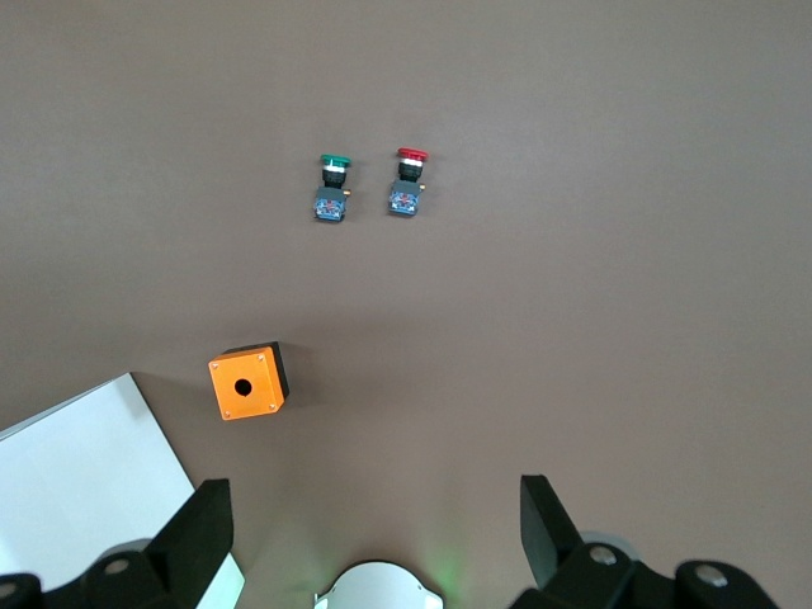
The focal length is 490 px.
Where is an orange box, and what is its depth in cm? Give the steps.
Position in the image: (249, 379)
Opposite edges: (241, 348), (257, 415)
Size in the image = sqrt((257 - 241)**2 + (415 - 348)**2) = 69 px
Real size ~ 8.5 cm
Depth = focal length * real size / size in the image = 490 * 8.5 / 69 = 60.4 cm
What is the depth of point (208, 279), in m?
0.65
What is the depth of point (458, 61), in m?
0.59
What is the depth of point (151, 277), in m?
0.65
